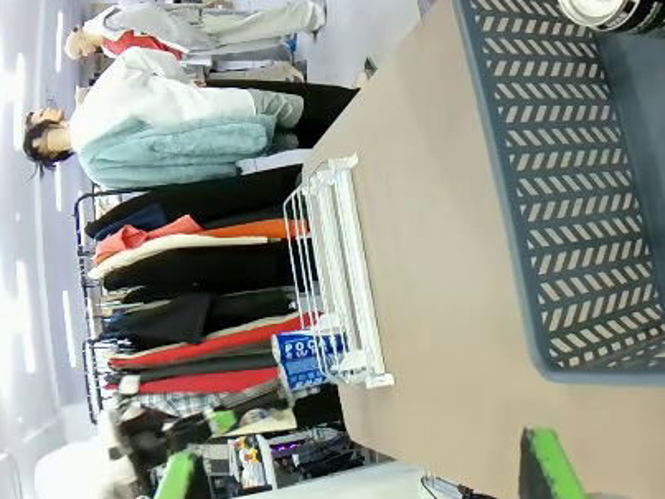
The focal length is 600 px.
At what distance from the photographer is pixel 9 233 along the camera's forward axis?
12.716 ft

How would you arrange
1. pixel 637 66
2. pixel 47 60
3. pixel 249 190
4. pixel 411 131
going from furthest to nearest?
pixel 47 60 > pixel 249 190 > pixel 411 131 > pixel 637 66

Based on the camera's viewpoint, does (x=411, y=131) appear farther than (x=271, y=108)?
No

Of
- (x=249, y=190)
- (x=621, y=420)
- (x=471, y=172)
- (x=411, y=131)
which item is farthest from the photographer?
(x=249, y=190)

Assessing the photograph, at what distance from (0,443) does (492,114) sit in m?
3.87

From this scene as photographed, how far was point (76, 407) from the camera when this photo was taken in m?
4.63

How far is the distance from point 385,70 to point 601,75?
0.54 meters

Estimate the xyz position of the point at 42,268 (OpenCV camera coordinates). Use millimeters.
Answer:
(-2290, 147, 4333)

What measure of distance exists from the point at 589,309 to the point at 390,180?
1.973 ft

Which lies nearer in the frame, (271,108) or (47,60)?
(271,108)

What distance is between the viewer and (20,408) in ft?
11.91

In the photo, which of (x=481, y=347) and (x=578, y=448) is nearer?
(x=578, y=448)

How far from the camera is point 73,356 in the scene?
483.6 centimetres

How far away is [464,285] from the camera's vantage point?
748 mm

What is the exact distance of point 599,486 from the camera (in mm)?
504

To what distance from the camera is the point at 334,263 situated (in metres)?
1.14

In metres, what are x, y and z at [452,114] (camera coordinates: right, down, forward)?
(0.149, -0.169, 0.724)

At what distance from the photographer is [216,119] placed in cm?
166.2

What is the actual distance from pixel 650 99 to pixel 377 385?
78.3 cm

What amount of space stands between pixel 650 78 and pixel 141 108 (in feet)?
4.83

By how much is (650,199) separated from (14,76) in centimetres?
474.6

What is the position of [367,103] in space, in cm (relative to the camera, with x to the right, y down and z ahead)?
(5.8, -25.4, 101.8)

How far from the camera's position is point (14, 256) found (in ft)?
12.84
